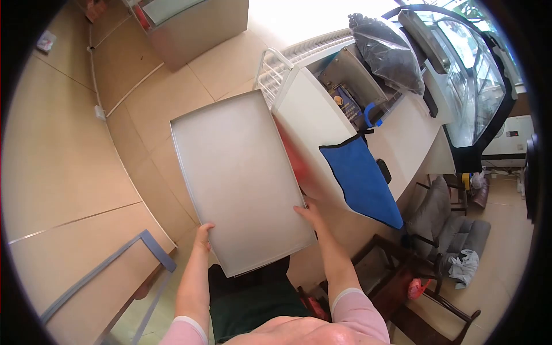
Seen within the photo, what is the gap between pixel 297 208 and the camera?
610 mm

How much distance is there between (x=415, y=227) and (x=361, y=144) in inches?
44.28

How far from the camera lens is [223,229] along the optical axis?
22.21 inches

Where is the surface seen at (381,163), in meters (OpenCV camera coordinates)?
(0.295, -0.040, 0.399)

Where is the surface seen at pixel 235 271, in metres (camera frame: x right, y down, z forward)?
(-0.122, 0.329, 0.555)

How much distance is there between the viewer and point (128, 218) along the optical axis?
1.014 meters

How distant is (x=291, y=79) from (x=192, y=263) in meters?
0.541

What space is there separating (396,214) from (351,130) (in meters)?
0.228

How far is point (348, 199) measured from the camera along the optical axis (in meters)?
0.497

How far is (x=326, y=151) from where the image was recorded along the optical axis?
1.438ft

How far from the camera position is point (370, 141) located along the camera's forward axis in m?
0.397

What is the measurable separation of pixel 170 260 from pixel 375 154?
1.173 meters

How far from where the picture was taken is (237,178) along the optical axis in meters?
0.586

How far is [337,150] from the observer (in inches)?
15.09

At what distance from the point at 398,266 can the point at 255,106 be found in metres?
1.351

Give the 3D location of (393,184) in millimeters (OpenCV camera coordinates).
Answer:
(356, 17, 419)

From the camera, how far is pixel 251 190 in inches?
23.28
